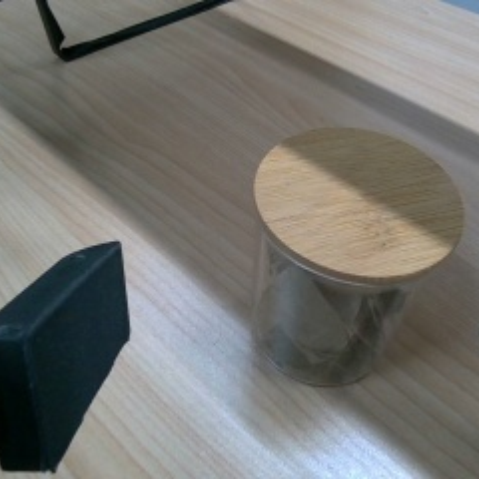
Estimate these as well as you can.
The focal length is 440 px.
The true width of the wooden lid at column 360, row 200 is 6.5 centimeters.
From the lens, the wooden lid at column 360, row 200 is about 13.8 centimeters away.
